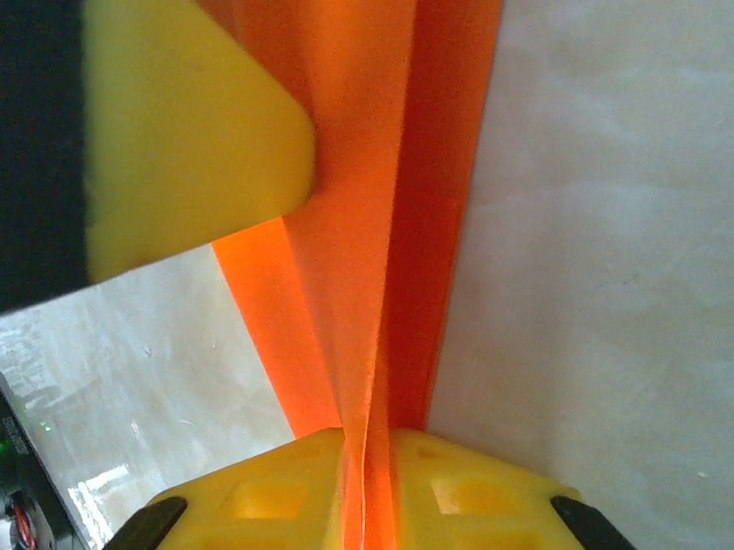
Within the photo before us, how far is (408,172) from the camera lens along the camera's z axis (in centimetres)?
8.0

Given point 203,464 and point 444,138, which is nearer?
point 444,138

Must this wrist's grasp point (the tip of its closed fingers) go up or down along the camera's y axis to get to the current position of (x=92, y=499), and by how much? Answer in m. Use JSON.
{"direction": "down", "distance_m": 0.088}

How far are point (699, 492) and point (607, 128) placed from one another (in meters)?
0.051

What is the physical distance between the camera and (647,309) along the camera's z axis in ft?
0.202

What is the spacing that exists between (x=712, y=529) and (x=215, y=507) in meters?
0.068

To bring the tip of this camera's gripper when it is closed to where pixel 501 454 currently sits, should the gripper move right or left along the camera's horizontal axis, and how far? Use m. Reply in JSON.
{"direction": "right", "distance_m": 0.023}

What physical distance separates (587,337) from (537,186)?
24mm

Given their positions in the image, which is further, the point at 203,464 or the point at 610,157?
the point at 203,464

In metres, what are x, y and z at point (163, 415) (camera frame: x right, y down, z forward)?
(-0.077, 0.051, 0.169)

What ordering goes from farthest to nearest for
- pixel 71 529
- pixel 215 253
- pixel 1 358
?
pixel 1 358
pixel 71 529
pixel 215 253

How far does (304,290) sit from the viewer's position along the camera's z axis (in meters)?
0.103

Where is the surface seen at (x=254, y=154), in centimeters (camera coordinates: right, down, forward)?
(-1.6, -1.8, 6.3)

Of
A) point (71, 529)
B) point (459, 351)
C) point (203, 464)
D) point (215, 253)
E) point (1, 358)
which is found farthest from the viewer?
point (1, 358)

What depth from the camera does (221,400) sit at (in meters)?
0.140

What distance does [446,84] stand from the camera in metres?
0.073

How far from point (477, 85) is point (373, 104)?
1.9 centimetres

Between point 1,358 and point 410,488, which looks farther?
point 1,358

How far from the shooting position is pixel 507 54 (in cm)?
6.8

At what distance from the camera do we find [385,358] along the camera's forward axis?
0.294 ft

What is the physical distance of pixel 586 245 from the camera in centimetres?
6.5

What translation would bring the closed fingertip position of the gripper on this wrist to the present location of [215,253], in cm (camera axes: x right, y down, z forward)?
(-4.4, -4.3, 3.5)

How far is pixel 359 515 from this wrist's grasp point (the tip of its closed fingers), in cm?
1.5

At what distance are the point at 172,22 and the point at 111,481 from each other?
24.2 centimetres

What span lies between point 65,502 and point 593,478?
1.114 ft

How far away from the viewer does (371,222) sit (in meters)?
0.086

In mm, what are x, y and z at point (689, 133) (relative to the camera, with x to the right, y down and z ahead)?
(40, -18, 56)
